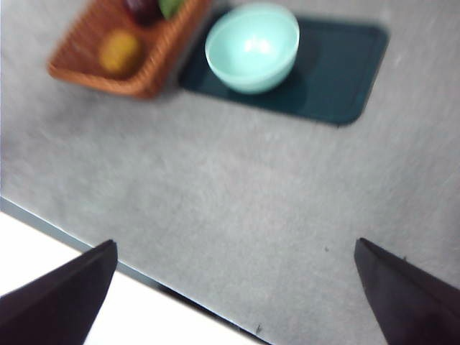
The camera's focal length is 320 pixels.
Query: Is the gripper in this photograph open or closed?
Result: The gripper is open.
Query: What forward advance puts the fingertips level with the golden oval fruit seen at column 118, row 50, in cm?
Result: about 39.1 centimeters
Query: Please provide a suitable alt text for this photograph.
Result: A robot's gripper is poised above a grey surface on which several household items have been placed.
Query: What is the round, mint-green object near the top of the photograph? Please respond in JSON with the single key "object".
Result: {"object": "bowl"}
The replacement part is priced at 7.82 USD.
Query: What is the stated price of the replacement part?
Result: The stated price of the replacement part is 7.82 USD.
